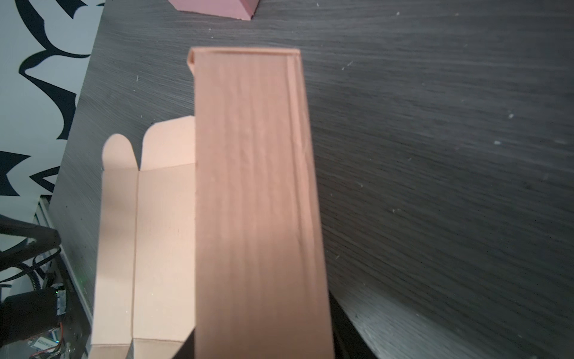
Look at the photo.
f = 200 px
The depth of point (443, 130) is 11.9 cm.
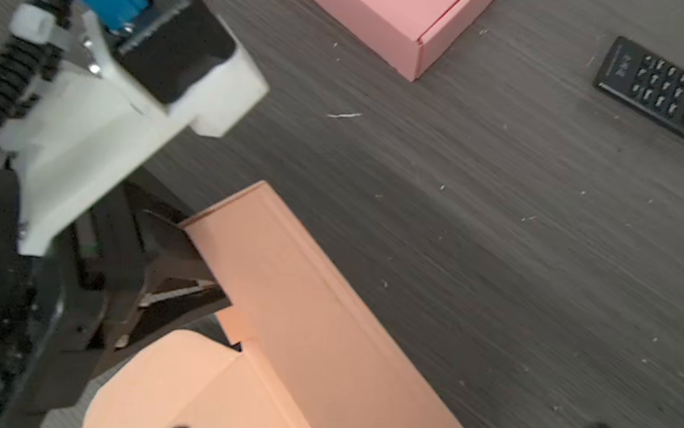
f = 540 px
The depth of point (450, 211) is 35.2 cm.
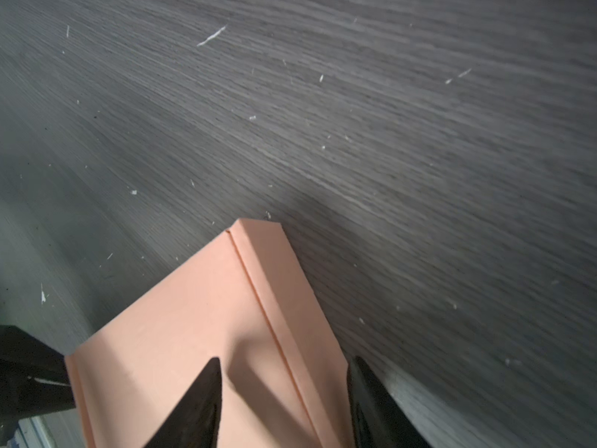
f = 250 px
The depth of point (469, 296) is 10.3 cm.
